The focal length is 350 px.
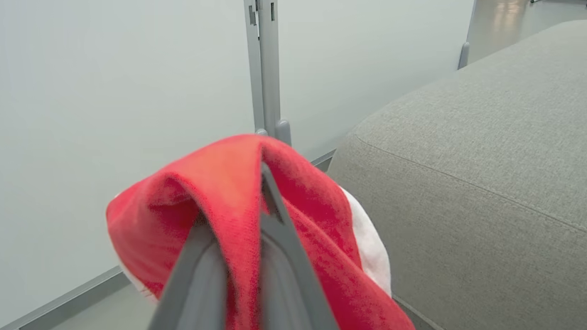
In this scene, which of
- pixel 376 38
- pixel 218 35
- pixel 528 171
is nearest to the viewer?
pixel 528 171

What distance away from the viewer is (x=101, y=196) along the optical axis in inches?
21.43

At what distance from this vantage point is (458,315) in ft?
1.54

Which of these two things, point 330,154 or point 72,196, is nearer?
point 72,196

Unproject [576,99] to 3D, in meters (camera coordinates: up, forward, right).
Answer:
(0.091, 0.539, 0.388)

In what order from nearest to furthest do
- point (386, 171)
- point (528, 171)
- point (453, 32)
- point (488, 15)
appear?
point (528, 171)
point (386, 171)
point (453, 32)
point (488, 15)

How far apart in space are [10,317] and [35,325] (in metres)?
0.09

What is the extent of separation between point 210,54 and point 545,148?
1.611 feet

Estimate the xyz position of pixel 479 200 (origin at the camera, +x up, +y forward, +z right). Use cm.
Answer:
(-3.9, 42.6, 20.3)

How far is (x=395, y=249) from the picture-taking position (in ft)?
1.65

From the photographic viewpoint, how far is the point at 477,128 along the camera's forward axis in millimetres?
492

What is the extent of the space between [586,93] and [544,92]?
0.05 metres

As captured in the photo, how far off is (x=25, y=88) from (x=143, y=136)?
19.3cm

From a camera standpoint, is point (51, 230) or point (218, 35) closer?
point (51, 230)

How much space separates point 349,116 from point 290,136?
0.716 feet

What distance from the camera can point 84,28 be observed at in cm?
43.6

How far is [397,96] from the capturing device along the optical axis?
111.1 cm

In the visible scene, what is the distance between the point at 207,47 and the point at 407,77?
717 millimetres

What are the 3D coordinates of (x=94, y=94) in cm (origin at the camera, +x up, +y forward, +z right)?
(10.5, 47.9, -29.4)

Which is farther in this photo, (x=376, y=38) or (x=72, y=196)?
(x=376, y=38)

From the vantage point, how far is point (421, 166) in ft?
1.55

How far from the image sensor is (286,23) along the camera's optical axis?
699mm

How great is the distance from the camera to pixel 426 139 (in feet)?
1.62
